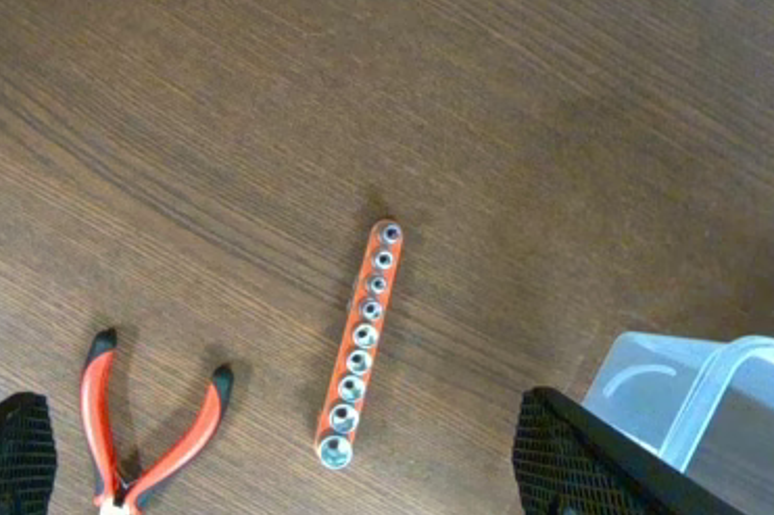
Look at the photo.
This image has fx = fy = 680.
Input: Would shoving the pliers near column 117, row 497 rightward bring it closer to the middle of the picture?
Output: Yes.
Input: Suppose the image is cut in two down the middle and only the right piece is saved. Is the pliers near column 117, row 497 in the saved piece?
Output: No.
